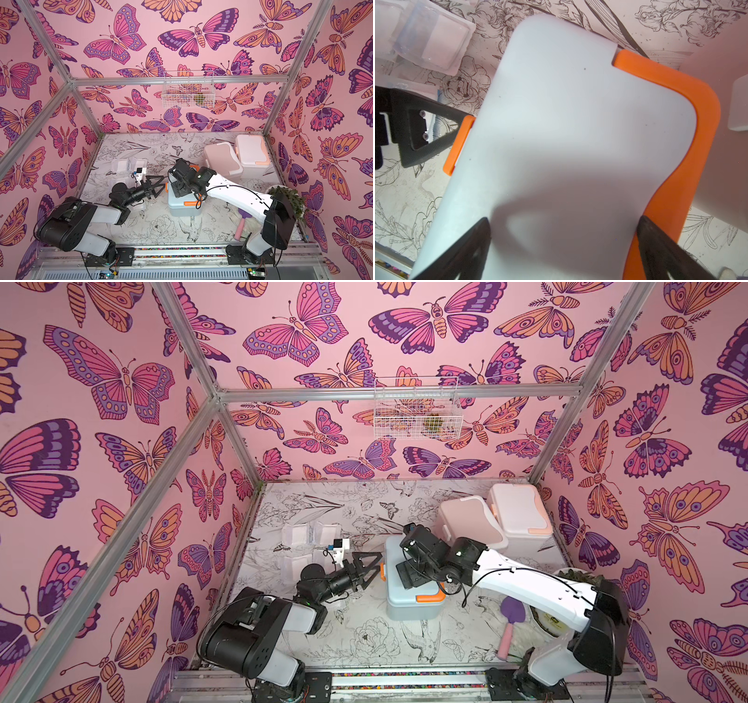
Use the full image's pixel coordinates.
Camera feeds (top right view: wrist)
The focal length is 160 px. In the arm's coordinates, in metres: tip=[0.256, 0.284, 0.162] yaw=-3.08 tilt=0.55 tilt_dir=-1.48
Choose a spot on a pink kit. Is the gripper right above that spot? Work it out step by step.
Pink kit: pixel (742, 145)
Going straight down, the gripper lands at: (563, 227)
Offset right in the image ≈ 0.157 m
Offset up in the image ≈ 0.049 m
Image right, in the arm's axes = (cos(yaw), sin(yaw)) = (cos(-3.08), sin(-3.08)) = (-0.998, -0.062)
Image up, in the arm's axes = (-sin(yaw), cos(yaw)) = (0.062, -0.998)
Move = offset right * image right + offset up * image up = 0.157 * (-0.998, -0.062) + 0.049 * (0.062, -0.998) = (-0.154, -0.059) m
New position = tip + move = (0.256, 0.284) + (-0.154, -0.059) = (0.102, 0.225) m
Distance to move = sqrt((-0.154)^2 + (-0.059)^2) = 0.165 m
Lined up (within 0.02 m)? 0.165 >= 0.02, so no
